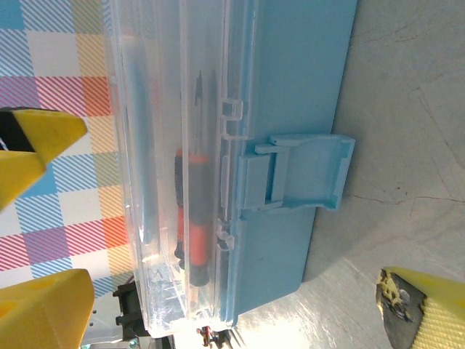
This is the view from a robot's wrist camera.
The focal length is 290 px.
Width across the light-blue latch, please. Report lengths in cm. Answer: 4.6
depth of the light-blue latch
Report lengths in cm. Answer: 16.9
